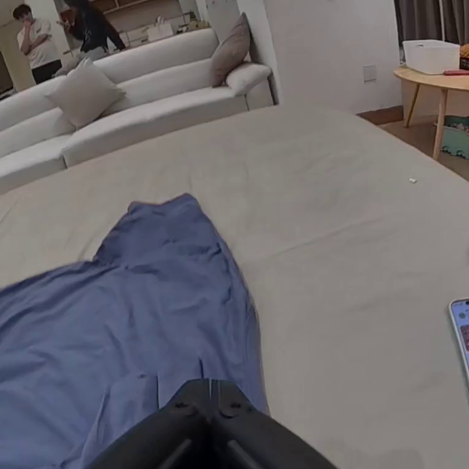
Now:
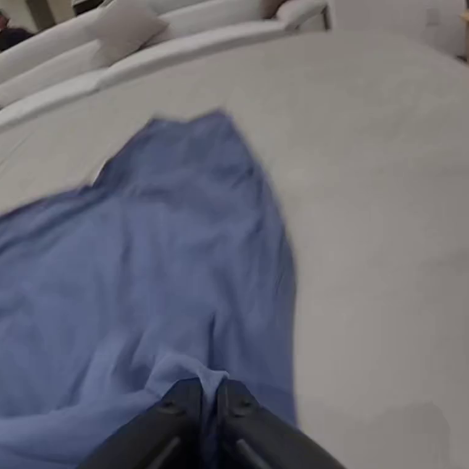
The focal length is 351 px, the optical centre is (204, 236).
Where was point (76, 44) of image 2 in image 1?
[38, 111]
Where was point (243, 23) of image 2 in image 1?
[195, 91]
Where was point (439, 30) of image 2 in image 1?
[376, 86]
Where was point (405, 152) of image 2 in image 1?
[336, 224]
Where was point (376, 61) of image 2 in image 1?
[315, 139]
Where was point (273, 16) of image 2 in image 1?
[222, 84]
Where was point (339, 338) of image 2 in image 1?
[294, 365]
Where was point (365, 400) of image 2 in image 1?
[316, 402]
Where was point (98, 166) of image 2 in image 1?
[92, 246]
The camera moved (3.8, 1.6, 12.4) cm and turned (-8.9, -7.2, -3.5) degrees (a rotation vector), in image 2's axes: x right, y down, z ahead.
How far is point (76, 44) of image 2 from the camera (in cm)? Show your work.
Same point in image 1: (38, 111)
Lens distortion: too large to triangulate
Depth ~ 220.4 cm
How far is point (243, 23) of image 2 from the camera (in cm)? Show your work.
Same point in image 1: (195, 91)
Lens distortion: too large to triangulate
Depth ~ 190.4 cm
